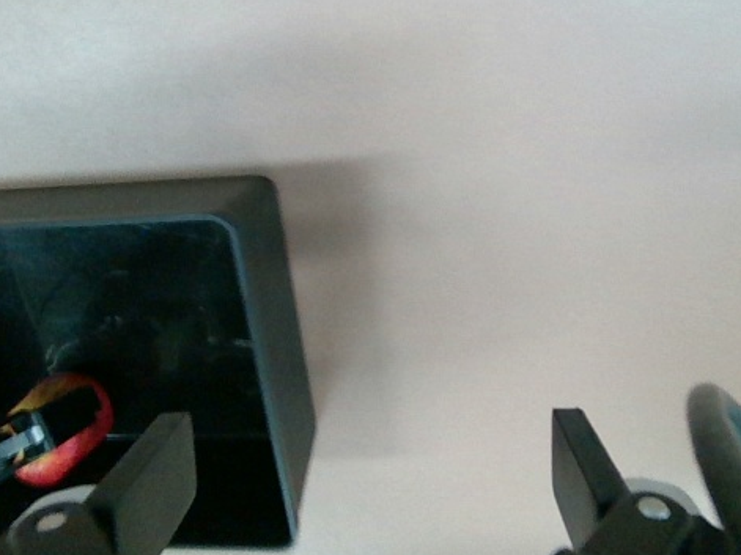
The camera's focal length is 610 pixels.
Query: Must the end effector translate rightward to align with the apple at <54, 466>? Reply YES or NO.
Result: NO.
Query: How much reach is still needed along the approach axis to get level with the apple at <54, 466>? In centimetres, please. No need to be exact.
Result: 24 centimeters.
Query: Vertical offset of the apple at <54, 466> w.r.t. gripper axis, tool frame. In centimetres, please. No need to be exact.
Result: Down 16 centimeters.
